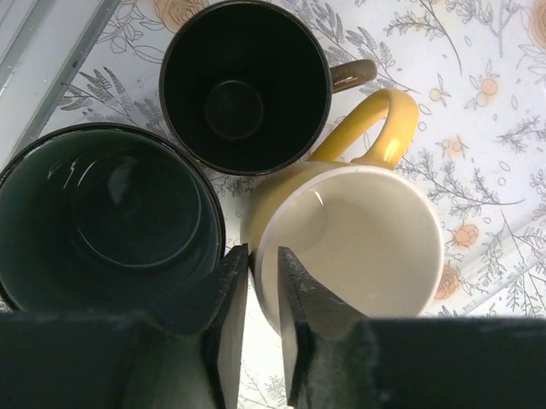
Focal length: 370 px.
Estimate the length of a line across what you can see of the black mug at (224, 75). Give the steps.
Actual size: about 6.5 cm
Opposite edges: (170, 43), (320, 131)
Size in pixels = sqrt((320 - 170)^2 + (131 - 43)^2) = 174 px
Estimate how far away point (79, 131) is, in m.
0.132
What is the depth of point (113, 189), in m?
0.217
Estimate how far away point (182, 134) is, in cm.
14.6
